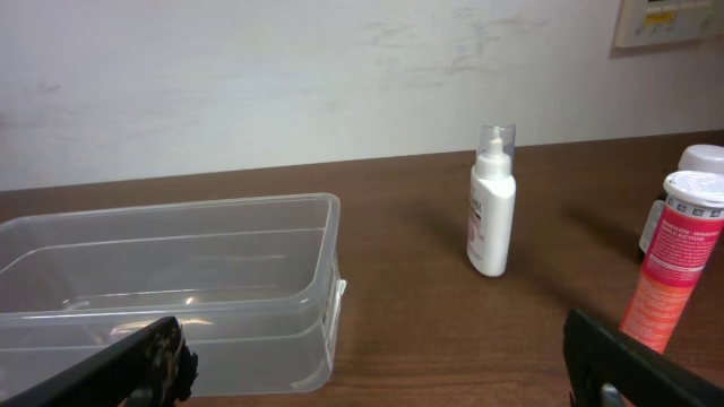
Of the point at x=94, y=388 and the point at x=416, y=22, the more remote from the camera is the point at x=416, y=22.
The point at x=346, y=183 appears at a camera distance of 55.8 centimetres.
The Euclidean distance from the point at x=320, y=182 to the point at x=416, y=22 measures 27.4 centimetres.
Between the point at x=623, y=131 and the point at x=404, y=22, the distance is 40.0 centimetres.
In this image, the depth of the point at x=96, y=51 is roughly 56.2 centimetres.
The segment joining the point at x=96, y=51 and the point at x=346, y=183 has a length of 43.8 centimetres.
